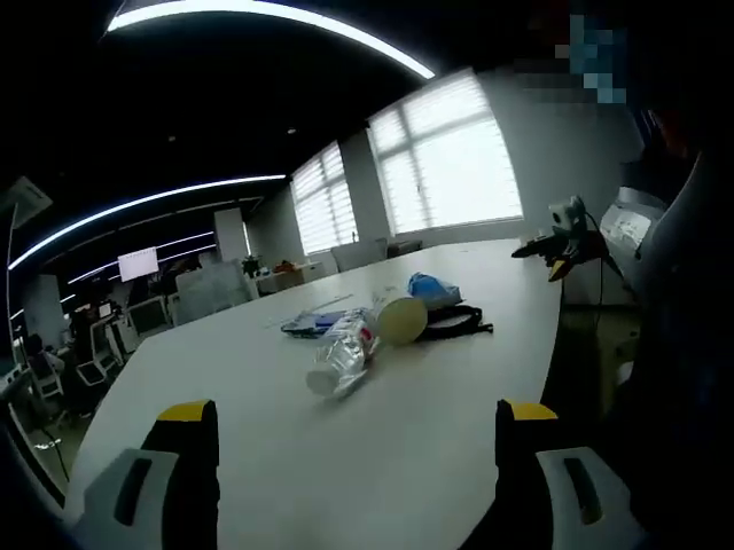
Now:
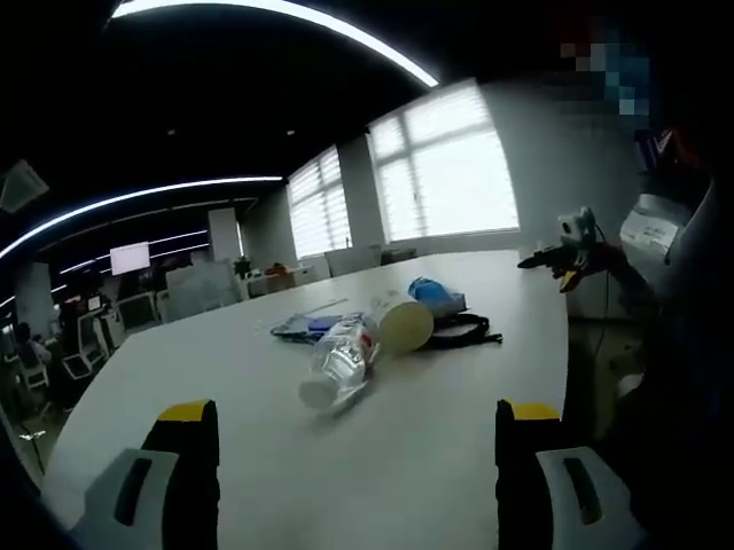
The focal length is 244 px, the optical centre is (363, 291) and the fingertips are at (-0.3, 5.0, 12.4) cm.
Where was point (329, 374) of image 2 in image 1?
[332, 364]
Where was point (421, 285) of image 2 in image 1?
[418, 280]
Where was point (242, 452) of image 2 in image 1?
[247, 445]
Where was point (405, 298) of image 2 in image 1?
[401, 294]
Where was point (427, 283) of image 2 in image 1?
[423, 278]
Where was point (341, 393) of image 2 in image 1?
[342, 381]
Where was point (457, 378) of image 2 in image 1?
[451, 367]
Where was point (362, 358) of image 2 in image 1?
[362, 349]
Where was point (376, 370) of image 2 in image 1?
[376, 360]
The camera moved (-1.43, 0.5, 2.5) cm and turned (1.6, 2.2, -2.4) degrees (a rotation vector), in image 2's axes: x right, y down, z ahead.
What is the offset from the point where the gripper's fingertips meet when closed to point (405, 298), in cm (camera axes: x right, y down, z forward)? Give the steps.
Same point in image 1: (401, 294)
Lens distortion: small
Corrected for the turn = (401, 294) rotated by (-1.6, -2.2, 2.4) degrees = (391, 302)
Disparity in x = 391 - 405 = -14 px
Pixels from centre = 391 - 363 = 28 px
Depth = (focal length × move right - pixels from centre × move ahead) / disparity = (244 × (-1.43) - 28 × 2.5) / (-14) = (-348.92 - 70) / (-14) = -418.92 / (-14) = 29.9 cm
Right of the camera ≈ 5.3 cm
Down from the camera ≈ 0.9 cm
From the fingertips = (right, down, depth) - fingertips = (5.3, 0.9, 29.9) - (-0.3, 5.0, 12.4) = (5.6, -4.1, 17.5) cm
If I closed now, would that point be between the fingertips? no
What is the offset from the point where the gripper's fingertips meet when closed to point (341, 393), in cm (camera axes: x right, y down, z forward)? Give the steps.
Same point in image 1: (342, 381)
Lens distortion: small
Corrected for the turn = (342, 381) rotated by (-1.6, -2.2, 2.4) degrees = (328, 388)
Disparity in x = 328 - 341 = -13 px
Pixels from centre = 328 - 363 = -35 px
Depth = (focal length × move right - pixels from centre × move ahead) / disparity = (244 × (-1.43) - (-35) × 2.5) / (-13) = (-348.92 - (-87.5)) / (-13) = -261.42 / (-13) = 20.1 cm
Right of the camera ≈ -1.9 cm
Down from the camera ≈ 9.1 cm
From the fingertips = (right, down, depth) - fingertips = (-1.9, 9.1, 20.1) - (-0.3, 5.0, 12.4) = (-1.6, 4.1, 7.7) cm
If I closed now, would that point be between the fingertips? no
